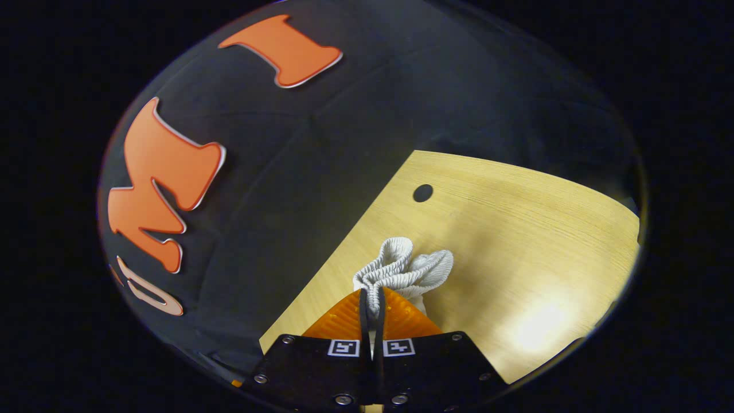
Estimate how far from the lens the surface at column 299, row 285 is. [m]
0.517 metres
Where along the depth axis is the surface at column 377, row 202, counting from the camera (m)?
0.572 metres
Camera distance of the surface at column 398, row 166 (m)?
0.558 metres
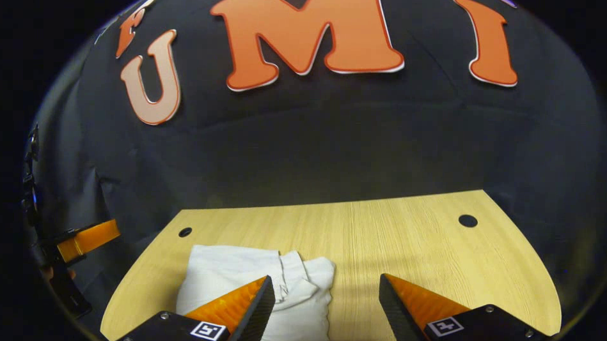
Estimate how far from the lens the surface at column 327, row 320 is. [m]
0.248 metres
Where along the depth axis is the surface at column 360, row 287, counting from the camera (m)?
0.302 metres
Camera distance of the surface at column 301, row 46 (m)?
0.342 metres
